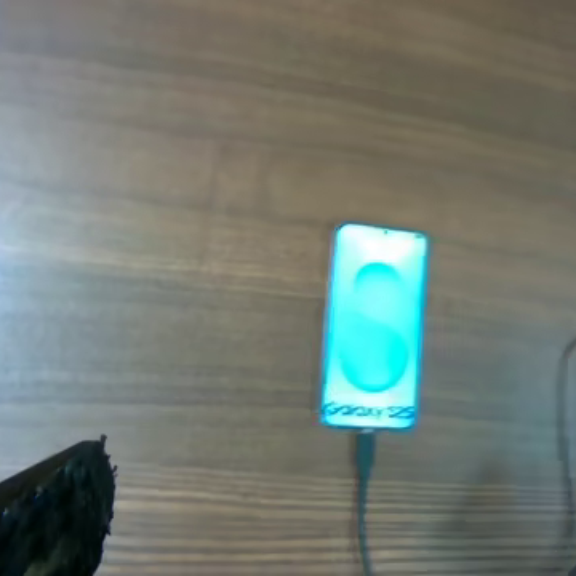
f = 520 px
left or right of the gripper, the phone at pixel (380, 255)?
Right.
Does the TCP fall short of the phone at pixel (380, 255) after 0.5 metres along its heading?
no
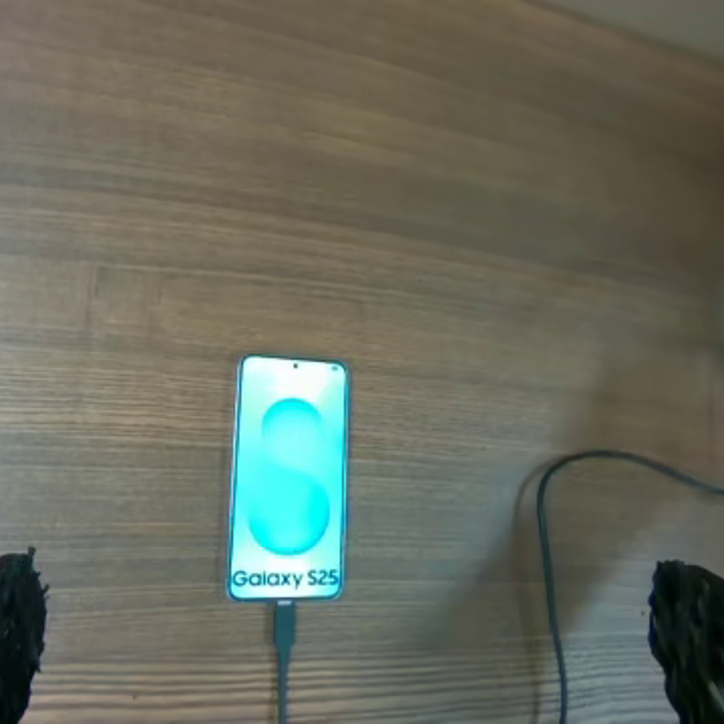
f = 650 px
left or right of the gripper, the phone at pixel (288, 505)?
Left.
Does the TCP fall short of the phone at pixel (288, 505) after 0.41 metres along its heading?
no
